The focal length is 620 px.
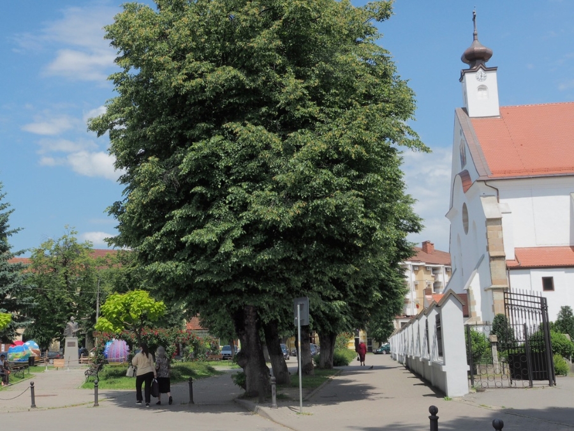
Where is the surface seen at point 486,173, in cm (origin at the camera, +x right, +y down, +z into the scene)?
(1045, -220, 3234)

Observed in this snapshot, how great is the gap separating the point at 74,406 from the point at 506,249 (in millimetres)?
22011

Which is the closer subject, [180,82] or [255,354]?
[180,82]

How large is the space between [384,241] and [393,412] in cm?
412

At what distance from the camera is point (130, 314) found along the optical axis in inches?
1036

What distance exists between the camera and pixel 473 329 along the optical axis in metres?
25.3

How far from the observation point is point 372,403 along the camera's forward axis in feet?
51.5

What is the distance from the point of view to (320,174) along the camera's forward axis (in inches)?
533

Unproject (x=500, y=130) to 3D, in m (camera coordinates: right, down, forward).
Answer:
(12.45, -4.93, 36.00)

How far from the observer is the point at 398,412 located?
1311 cm

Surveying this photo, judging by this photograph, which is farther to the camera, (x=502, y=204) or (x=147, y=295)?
(x=502, y=204)

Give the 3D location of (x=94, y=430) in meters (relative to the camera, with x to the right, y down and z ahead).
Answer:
(-3.64, 4.07, 11.71)

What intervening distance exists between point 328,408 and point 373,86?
8.11 metres

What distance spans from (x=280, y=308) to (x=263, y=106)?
585cm

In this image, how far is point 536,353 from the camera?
17.1 meters

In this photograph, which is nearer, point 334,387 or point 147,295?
point 334,387

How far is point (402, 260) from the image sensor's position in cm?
3033

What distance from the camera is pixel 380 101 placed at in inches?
628

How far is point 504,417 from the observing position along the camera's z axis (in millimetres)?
11195

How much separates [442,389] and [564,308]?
15.7m

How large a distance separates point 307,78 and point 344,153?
7.45ft

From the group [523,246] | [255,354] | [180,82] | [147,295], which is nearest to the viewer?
[180,82]

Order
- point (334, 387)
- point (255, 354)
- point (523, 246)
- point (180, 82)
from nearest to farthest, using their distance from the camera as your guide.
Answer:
point (180, 82) → point (255, 354) → point (334, 387) → point (523, 246)
